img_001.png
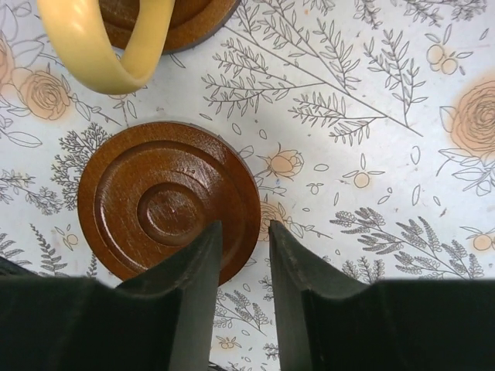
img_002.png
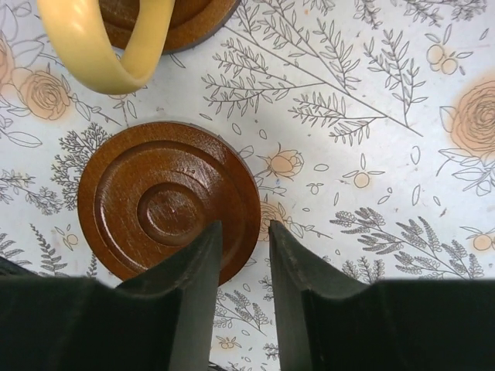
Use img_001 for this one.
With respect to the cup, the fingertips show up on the right side of the frame.
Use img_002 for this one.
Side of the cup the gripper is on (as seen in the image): right
